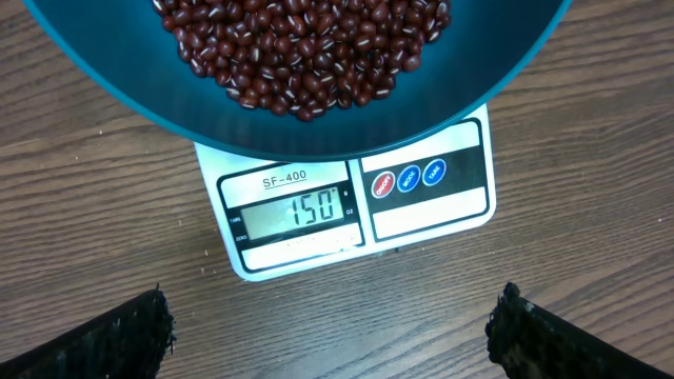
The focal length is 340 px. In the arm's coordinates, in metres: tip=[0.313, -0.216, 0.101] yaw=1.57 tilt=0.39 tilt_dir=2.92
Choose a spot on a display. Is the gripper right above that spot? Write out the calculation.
Display: at (308, 210)
Where the gripper would land: (321, 238)
Offset right in the picture ≈ -0.007 m
Offset up in the picture ≈ 0.016 m
Picture right, in the arm's axes = (cos(yaw), sin(yaw)) = (cos(1.57), sin(1.57)) = (0.001, 1.000)
Picture up, in the arm's axes = (-sin(yaw), cos(yaw)) = (-1.000, 0.001)
Move = offset right · picture right + offset up · picture up = -0.007 · (0.001, 1.000) + 0.016 · (-1.000, 0.001) = (-0.016, -0.007) m
New position = tip + move = (0.313, -0.216) + (-0.016, -0.007) = (0.297, -0.223) m
Distance to move = √((-0.016)² + (-0.007)²) = 0.017 m
Lined up (within 0.02 m)? 0.017 < 0.02, so yes
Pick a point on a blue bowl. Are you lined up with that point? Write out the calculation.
Blue bowl: at (108, 33)
Where the gripper would land: (321, 238)
Offset right in the picture ≈ -0.071 m
Offset up in the picture ≈ 0.082 m
Picture right, in the arm's axes = (cos(yaw), sin(yaw)) = (cos(1.57), sin(1.57)) = (0.001, 1.000)
Picture up, in the arm's axes = (-sin(yaw), cos(yaw)) = (-1.000, 0.001)
Move = offset right · picture right + offset up · picture up = -0.071 · (0.001, 1.000) + 0.082 · (-1.000, 0.001) = (-0.082, -0.071) m
New position = tip + move = (0.313, -0.216) + (-0.082, -0.071) = (0.231, -0.287) m
Distance to move = √((-0.082)² + (-0.071)²) = 0.108 m
Lined up (within 0.02 m)? 0.108 ≥ 0.02, so no
